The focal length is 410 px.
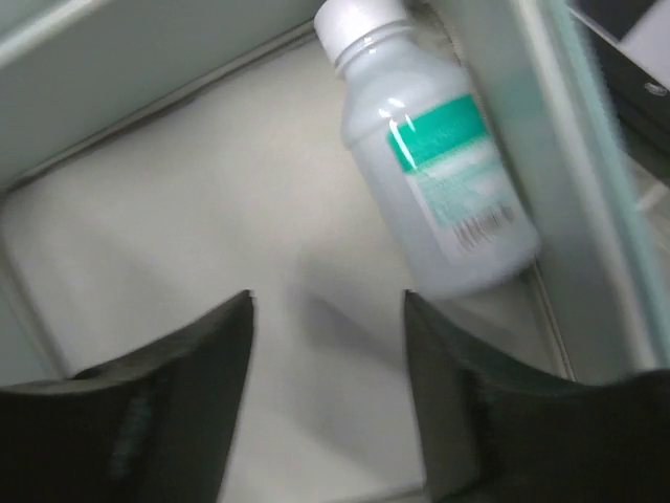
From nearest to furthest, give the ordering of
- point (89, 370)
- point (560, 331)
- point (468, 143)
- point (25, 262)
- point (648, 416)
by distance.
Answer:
1. point (648, 416)
2. point (89, 370)
3. point (468, 143)
4. point (560, 331)
5. point (25, 262)

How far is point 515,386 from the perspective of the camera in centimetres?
6.5

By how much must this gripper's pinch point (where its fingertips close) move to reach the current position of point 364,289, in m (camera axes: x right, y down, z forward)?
(0.014, -0.001, 0.027)

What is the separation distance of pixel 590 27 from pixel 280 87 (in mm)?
110

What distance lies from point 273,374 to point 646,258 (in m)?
0.155

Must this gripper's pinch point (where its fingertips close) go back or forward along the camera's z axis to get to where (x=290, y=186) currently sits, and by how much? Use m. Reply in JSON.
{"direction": "forward", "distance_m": 0.023}

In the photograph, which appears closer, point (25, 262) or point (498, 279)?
point (498, 279)

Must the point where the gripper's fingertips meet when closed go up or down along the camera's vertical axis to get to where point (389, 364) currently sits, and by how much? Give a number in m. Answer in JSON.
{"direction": "down", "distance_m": 0.032}

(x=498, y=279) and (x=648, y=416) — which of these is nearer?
(x=648, y=416)

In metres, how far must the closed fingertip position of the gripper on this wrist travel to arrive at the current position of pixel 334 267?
0.029

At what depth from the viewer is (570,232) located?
10.2cm

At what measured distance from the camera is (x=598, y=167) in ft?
0.274

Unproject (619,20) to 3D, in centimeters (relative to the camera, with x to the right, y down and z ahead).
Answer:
(8.7, -7.2, 12.8)

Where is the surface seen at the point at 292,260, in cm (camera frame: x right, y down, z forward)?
(-2.2, 0.5, 17.9)

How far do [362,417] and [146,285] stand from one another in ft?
0.392

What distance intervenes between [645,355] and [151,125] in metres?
0.191

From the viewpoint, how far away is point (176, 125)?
6.91 inches

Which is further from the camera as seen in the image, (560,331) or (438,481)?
(560,331)

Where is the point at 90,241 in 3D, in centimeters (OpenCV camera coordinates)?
(-12.1, -0.4, 19.5)

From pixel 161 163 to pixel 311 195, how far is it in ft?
0.227

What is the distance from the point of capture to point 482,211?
12.1 cm

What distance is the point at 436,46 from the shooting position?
149 mm

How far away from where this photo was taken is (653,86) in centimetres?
13.0

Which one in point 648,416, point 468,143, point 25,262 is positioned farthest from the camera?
point 25,262

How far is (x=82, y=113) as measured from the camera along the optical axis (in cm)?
15.7

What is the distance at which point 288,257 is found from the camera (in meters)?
0.179

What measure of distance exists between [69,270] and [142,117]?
0.086 meters
